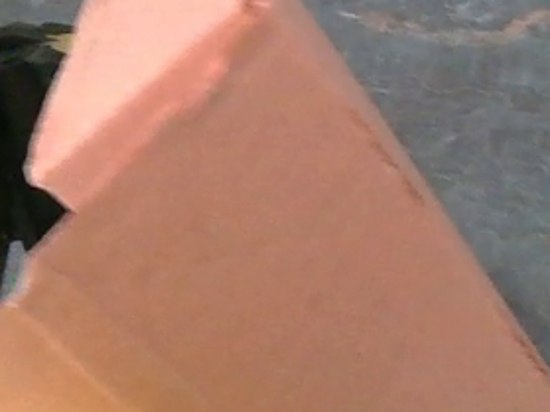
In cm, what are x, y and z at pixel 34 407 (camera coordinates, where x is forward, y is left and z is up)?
(10.1, 3.2, -2.6)

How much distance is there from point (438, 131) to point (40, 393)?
290mm

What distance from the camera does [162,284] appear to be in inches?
3.99

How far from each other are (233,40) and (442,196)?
267 mm

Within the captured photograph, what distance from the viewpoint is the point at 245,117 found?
9.9cm

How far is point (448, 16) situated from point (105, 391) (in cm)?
32.5

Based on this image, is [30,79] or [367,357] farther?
[30,79]

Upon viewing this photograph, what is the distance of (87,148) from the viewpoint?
0.098 m

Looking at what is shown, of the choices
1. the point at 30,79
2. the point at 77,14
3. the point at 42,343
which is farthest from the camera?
the point at 77,14

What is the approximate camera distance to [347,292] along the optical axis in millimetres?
113

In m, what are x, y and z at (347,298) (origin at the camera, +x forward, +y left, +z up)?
(0.114, -0.011, -0.014)

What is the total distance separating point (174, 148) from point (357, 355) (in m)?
0.044

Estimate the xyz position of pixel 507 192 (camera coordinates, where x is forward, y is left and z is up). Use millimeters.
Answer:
(335, -100, 6)

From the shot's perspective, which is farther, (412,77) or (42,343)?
(412,77)

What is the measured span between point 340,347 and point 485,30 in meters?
0.290

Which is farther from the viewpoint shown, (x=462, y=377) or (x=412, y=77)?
(x=412, y=77)

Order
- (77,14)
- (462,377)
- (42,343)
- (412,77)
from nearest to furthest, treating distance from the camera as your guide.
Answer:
(42,343), (462,377), (412,77), (77,14)

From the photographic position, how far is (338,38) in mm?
413

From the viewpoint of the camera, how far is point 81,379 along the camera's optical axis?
0.100 m

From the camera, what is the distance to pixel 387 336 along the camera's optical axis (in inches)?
4.64

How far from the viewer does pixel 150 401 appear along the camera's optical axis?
10.4 centimetres

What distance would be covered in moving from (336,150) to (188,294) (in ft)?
0.091

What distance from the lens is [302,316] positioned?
111 millimetres
